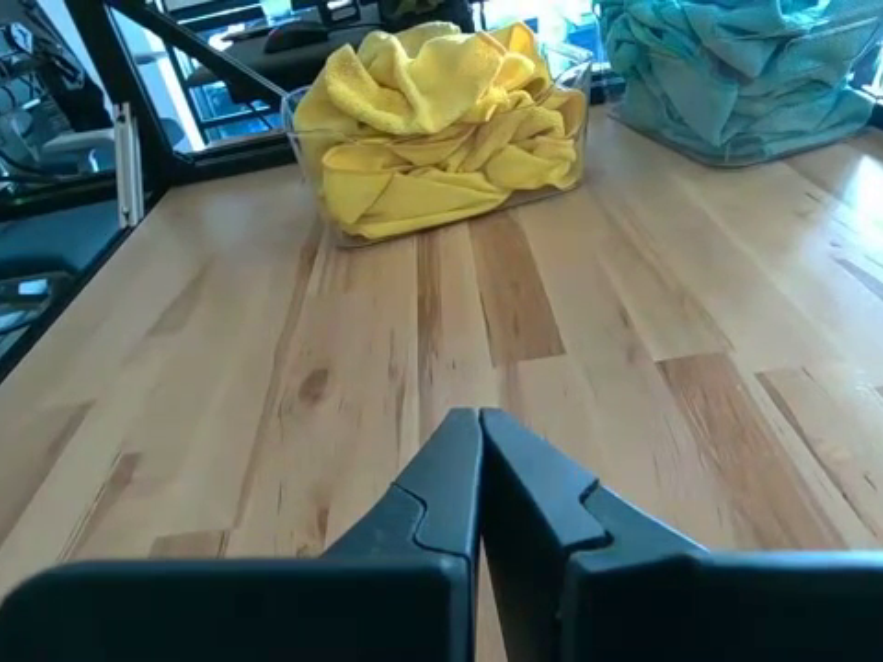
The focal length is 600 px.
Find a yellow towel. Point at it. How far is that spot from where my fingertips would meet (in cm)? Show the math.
Where the fingertips would meet: at (485, 432), depth ≈ 10.9 cm
Yellow towel: at (438, 127), depth ≈ 44.9 cm
Forward = object depth - fingertip depth = 44.9 - 10.9 = 34.0 cm
Right of the fingertips ≈ -0.2 cm
Down from the fingertips ≈ -17.2 cm
Distance = sqrt(forward^2 + right^2 + down^2) = sqrt(34.0^2 + (-0.2)^2 + (-17.2)^2) = 38.1 cm
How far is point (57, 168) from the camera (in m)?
0.797
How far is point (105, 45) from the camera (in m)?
0.666
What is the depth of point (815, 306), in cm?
33.9
